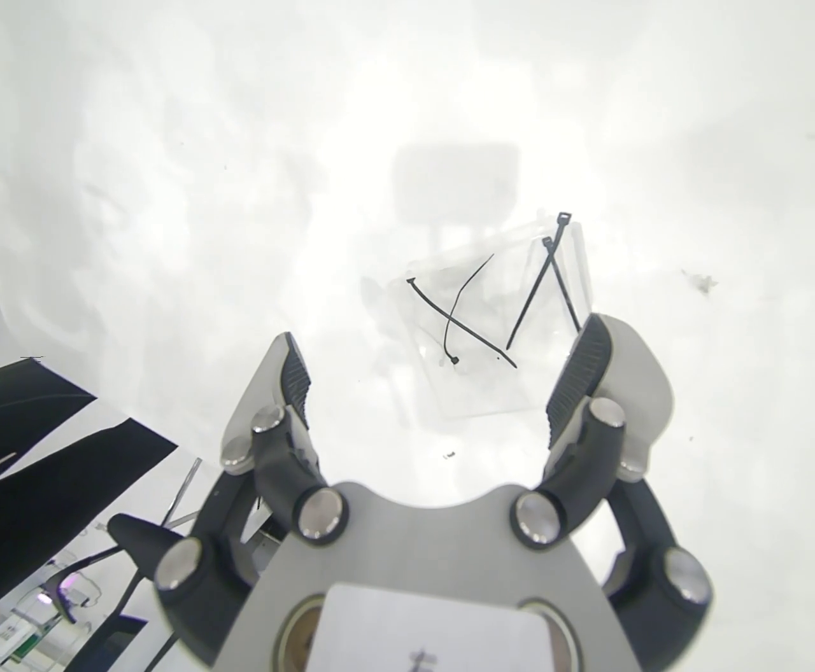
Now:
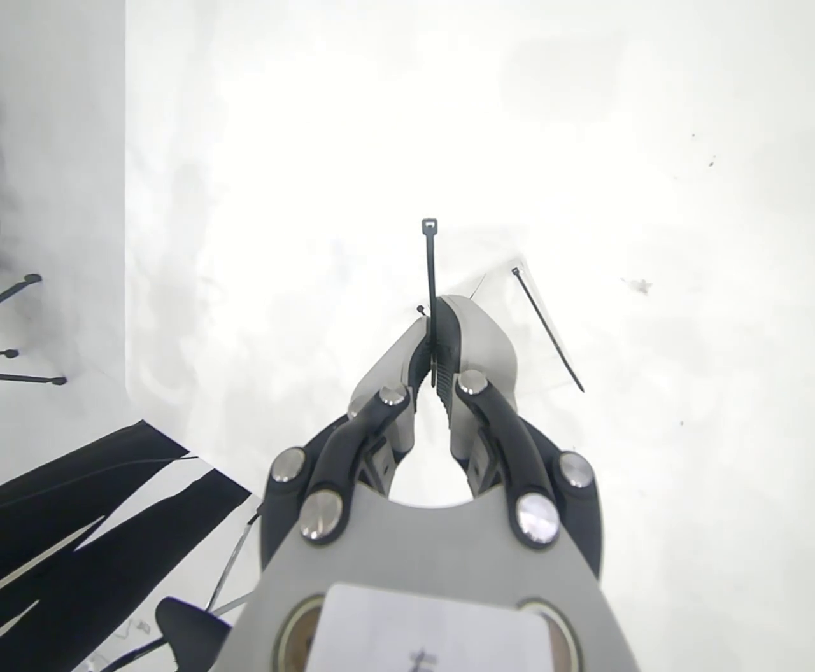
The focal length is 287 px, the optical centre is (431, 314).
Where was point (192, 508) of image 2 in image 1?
[132, 443]
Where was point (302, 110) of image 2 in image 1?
out of view
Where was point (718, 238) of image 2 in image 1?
out of view
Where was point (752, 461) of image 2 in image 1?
[745, 476]
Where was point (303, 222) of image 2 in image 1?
[239, 117]
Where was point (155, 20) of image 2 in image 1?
out of view
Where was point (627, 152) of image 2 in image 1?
[754, 84]
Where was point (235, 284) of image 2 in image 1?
[140, 201]
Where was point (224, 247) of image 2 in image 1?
[116, 140]
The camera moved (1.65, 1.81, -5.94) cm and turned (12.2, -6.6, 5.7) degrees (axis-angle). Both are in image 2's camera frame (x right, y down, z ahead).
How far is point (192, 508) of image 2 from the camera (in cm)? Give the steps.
Match in image 1: (132, 443)
Lens distortion: small
Corrected for the turn = (132, 443) rotated by (-12.2, 6.6, -5.7) degrees = (178, 535)
Shift in y = 535 - 508 = 27 px
Pixels from centre = 535 - 314 = 221 px
Depth = (focal length * move down - pixels from centre * move ahead) / shift = (287 * 1.81 - 221 * (-5.94)) / 27 = (519.47 - (-1312.74)) / 27 = 1832.21 / 27 = 67.9 cm
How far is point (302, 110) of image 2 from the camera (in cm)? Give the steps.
Match in image 1: out of view, so can't triangulate
Depth: about 24.2 cm
